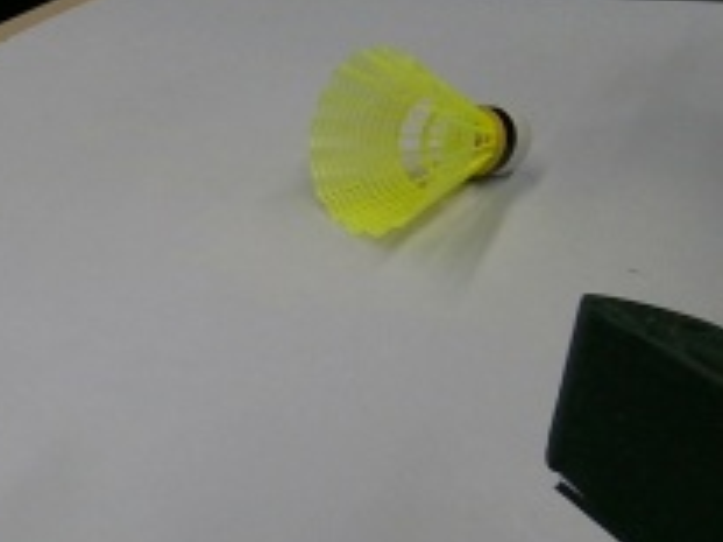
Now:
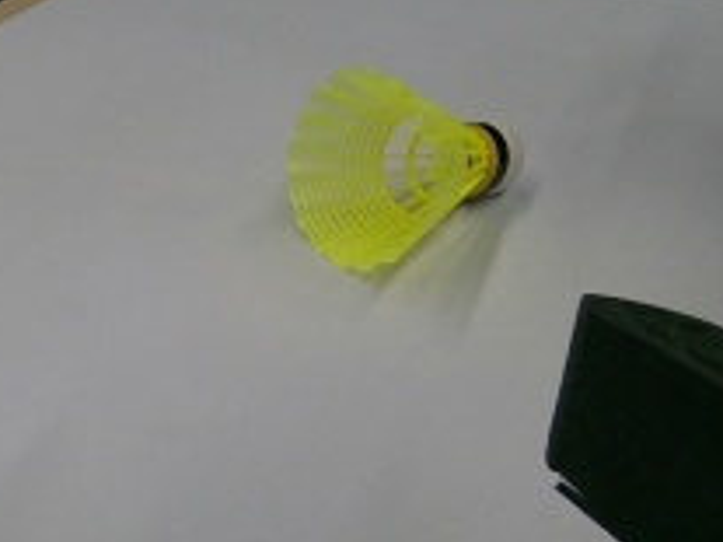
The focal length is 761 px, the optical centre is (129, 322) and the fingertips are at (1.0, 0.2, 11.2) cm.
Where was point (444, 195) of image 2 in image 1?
[453, 171]
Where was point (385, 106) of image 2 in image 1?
[401, 87]
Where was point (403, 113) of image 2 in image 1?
[418, 94]
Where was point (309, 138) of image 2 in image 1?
[329, 115]
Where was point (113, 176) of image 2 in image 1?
[143, 154]
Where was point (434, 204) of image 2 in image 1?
[444, 179]
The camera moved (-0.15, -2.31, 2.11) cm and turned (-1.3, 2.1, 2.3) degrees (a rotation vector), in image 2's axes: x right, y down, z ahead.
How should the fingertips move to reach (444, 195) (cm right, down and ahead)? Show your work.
Same point in image 1: (453, 171)
Lens distortion: small
Without the rotation = (453, 171) rotated by (1.3, -2.1, -2.3) degrees = (415, 143)
Disparity in y = 143 - 195 = -52 px
Pixels from centre = 143 - 322 = -179 px
Depth = (focal length × move down - pixels from centre × move ahead) / disparity = (761 × (-2.31) - (-179) × 2.11) / (-52) = (-1757.91 - (-377.69)) / (-52) = -1380.22 / (-52) = 26.5 cm
Right of the camera = (x - centre x) × depth / focal length = (444 - 129) × 26.5 / 761 = 11.0 cm
Down from the camera = (y - centre y) × depth / focal length = (195 - 322) × 26.5 / 761 = -4.4 cm
Offset = (right, down, depth) - fingertips = (11.0, -4.4, 26.5) - (1.0, 0.2, 11.2) = (10.0, -4.6, 15.3) cm
Would closing now pinch that exact spot? no
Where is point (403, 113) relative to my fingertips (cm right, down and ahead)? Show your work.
Same point in image 1: (418, 94)
Lens distortion: small
Without the rotation = (418, 94) rotated by (1.3, -2.1, -2.3) degrees = (379, 67)
Disparity in y = 67 - 113 = -46 px
Pixels from centre = 67 - 322 = -255 px
Depth = (focal length × move down - pixels from centre × move ahead) / disparity = (761 × (-2.31) - (-255) × 2.11) / (-46) = (-1757.91 - (-538.05)) / (-46) = -1219.86 / (-46) = 26.5 cm
Right of the camera = (x - centre x) × depth / focal length = (403 - 129) × 26.5 / 761 = 9.5 cm
Down from the camera = (y - centre y) × depth / focal length = (113 - 322) × 26.5 / 761 = -7.3 cm
Offset = (right, down, depth) - fingertips = (9.5, -7.3, 26.5) - (1.0, 0.2, 11.2) = (8.5, -7.5, 15.3) cm
Would closing now pinch that exact spot? no
